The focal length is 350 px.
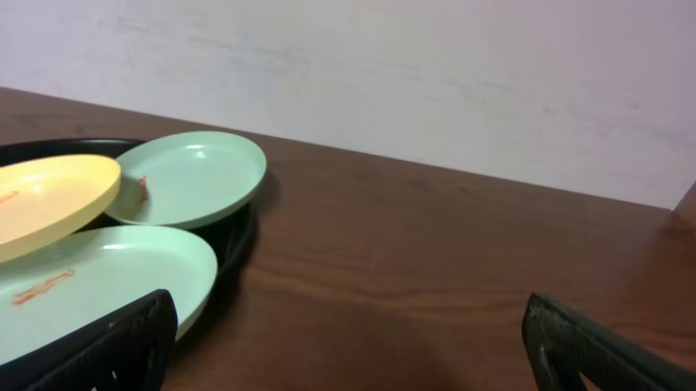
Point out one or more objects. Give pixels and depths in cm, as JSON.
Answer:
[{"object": "yellow plate", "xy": [45, 201], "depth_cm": 34.9}, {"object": "pale wall", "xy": [436, 75], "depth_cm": 52.0}]

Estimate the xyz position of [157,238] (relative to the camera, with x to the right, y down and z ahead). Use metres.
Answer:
(-0.175, 0.041, 0.327)

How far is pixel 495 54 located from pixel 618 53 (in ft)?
0.507

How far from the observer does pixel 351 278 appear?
342mm

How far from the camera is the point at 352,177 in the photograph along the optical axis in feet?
1.707

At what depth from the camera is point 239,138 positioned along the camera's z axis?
458 mm

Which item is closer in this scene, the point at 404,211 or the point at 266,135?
the point at 404,211

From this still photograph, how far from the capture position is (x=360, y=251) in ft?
1.239

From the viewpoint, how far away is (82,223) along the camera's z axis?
29.0cm

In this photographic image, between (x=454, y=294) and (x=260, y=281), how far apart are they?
0.184 meters

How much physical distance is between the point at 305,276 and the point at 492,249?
0.743 ft

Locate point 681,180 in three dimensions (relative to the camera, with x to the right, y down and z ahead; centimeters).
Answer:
(50.5, -2.0, 52.5)

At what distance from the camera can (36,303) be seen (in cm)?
26.8

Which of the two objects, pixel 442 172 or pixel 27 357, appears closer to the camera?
pixel 27 357

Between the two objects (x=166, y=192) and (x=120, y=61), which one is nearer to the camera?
(x=166, y=192)

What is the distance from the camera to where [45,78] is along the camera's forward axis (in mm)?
653

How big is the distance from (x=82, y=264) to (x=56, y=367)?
308mm

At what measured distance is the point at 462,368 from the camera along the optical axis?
273mm
